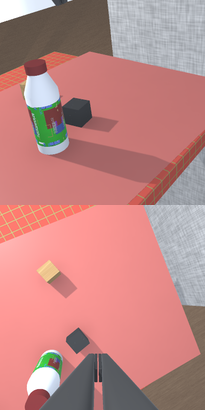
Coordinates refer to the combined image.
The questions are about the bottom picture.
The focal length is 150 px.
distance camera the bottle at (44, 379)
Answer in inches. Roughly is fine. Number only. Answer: 8
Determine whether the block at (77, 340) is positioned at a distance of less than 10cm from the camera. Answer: no
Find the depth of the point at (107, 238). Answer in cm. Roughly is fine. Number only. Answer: 33
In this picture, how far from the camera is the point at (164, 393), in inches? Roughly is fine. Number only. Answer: 54
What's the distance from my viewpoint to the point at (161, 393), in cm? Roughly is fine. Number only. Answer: 137
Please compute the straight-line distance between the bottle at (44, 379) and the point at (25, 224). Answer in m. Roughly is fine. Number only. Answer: 0.30
